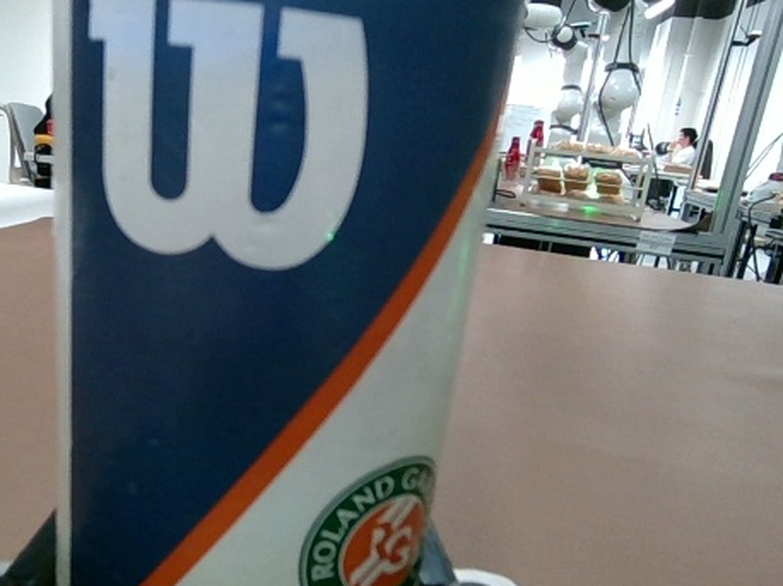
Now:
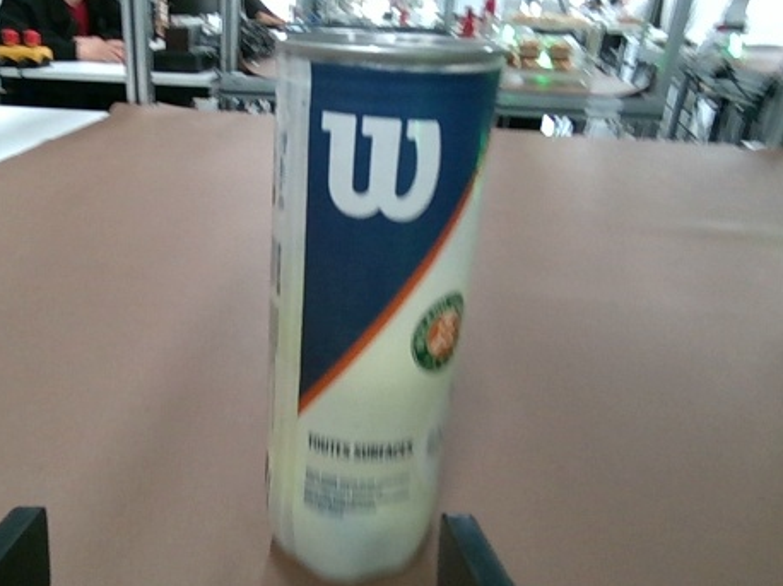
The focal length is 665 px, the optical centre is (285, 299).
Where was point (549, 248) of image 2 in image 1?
[597, 386]
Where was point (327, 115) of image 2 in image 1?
[100, 4]
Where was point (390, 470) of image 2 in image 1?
out of view
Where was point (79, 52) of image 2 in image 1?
hidden
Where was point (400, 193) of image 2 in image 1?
[265, 201]
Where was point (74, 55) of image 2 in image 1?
hidden
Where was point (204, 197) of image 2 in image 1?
hidden
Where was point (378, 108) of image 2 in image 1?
out of view
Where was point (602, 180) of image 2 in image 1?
[660, 312]
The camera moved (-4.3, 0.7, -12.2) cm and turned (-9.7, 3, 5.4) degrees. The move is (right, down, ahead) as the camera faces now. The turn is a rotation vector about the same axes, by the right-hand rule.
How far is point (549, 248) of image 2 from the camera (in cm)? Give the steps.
Match in image 1: (597, 386)
Lens distortion: small
Corrected for the turn = (597, 386) rotated by (9.7, -3, -5.4) degrees = (556, 245)
Parallax in x = 556 - 549 = 7 px, too small to triangulate
Estimated depth: about 65.5 cm
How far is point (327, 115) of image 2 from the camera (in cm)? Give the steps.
Match in image 1: (100, 4)
Lens distortion: small
Corrected for the turn = (100, 4) rotated by (9.7, -3, -5.4) degrees = (6, -127)
Parallax in x = 6 - 327 = -321 px
Pixels from centre = 6 - 285 = -279 px
Depth = (focal length * move right - pixels from centre * move ahead) / parallax = (665 * (-4.3) - (-279) * (-12.2)) / (-321) = (-2859.5 - 3403.8) / (-321) = -6263.3 / (-321) = 19.5 cm
